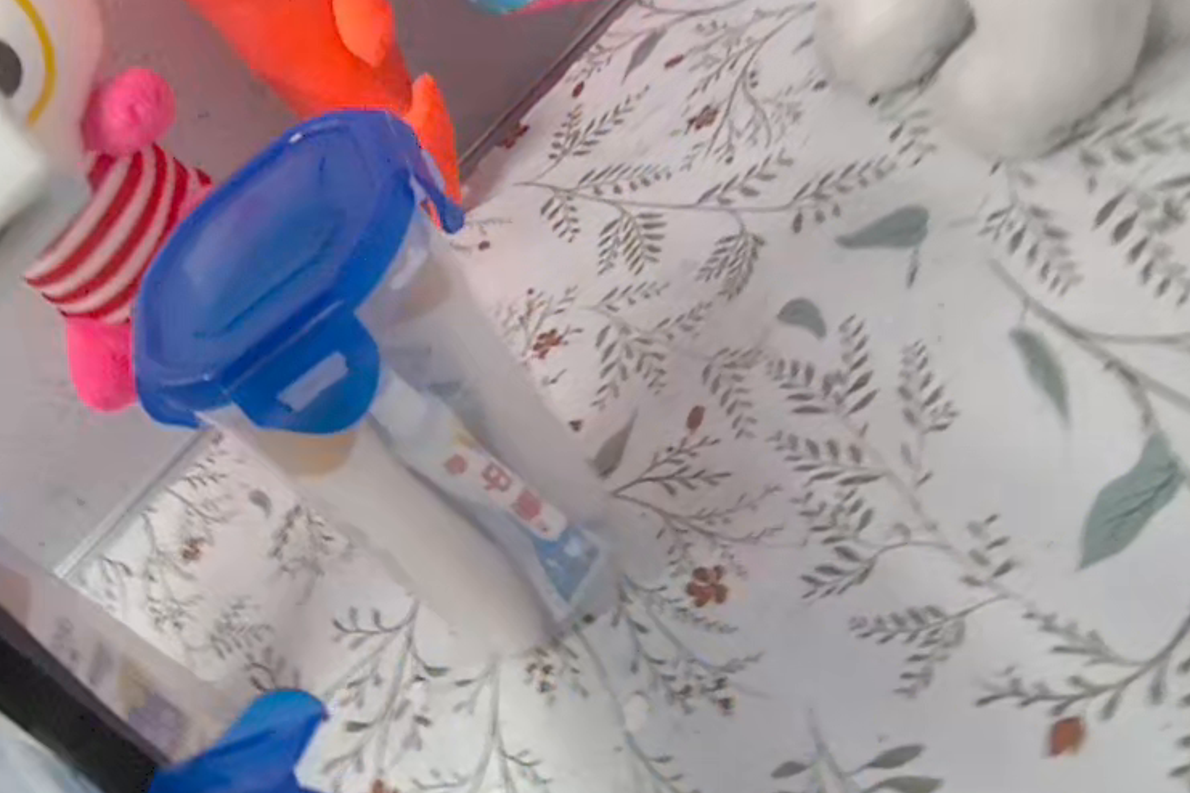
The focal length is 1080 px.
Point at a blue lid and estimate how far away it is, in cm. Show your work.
Position in the image: (277, 256)
Opposite edges: (224, 407), (372, 111)
Apparent size = sqrt((372 - 224)^2 + (407 - 111)^2) = 331 px
Actual size ≈ 8.2 cm
Distance = focal length * actual size / apparent size = 1080 * 8.2 / 331 = 26.8 cm
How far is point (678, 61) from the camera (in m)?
0.477
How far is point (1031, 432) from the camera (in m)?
0.300
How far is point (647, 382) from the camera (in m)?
0.388
